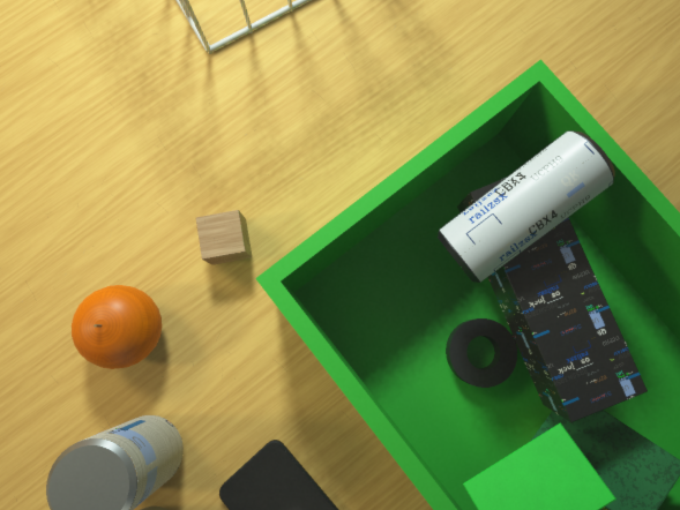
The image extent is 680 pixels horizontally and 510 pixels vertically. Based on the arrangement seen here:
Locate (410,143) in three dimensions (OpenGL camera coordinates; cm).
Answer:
(7.5, 11.8, -55.2)

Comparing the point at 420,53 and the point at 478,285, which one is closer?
the point at 478,285

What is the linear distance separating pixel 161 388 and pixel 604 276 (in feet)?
1.495

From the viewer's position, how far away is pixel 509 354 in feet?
1.631

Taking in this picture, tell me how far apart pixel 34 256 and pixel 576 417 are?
1.725 ft

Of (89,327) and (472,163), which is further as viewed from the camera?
(472,163)

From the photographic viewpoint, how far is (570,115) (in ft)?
1.411

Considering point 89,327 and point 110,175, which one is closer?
point 89,327

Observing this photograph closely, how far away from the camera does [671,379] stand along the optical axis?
1.678 feet

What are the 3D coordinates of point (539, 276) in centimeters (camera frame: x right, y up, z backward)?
(16.2, -1.7, -42.1)

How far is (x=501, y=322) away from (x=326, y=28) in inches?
14.39

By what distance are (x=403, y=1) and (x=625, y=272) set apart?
1.223ft

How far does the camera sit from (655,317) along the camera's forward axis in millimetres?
521

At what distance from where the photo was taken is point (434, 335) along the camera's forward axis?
20.43 inches

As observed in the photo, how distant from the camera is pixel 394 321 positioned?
20.51 inches

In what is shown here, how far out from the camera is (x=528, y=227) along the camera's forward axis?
15.39 inches

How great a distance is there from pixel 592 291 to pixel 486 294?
12.1cm

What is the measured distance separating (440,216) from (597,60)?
0.250m

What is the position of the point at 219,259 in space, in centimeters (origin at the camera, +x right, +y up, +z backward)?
(-11.6, -0.4, -50.8)

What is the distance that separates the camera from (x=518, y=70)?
564 mm

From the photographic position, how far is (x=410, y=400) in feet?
1.672
